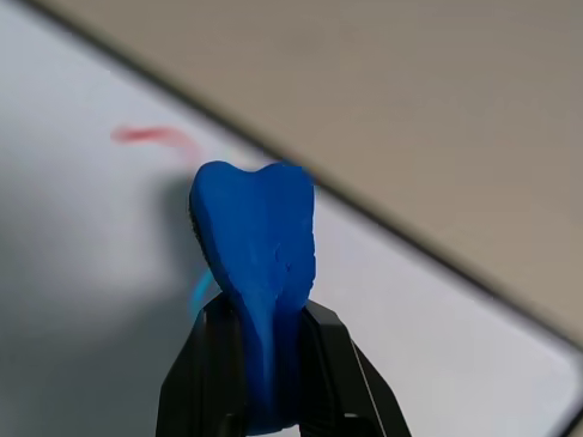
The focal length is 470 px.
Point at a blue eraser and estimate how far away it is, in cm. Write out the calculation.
Position in the image: (254, 216)
Edge pixels: (252, 173), (256, 434)
Span in pixels = √((256 − 252)² + (434 − 173)²) = 261 px
Real span ≈ 6.8 cm
Depth = focal length × real span ÷ span in pixels = 470 × 6.8 ÷ 261 = 12.2 cm
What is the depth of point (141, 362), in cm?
17.4
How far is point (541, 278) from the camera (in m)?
0.189
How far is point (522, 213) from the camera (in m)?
0.191
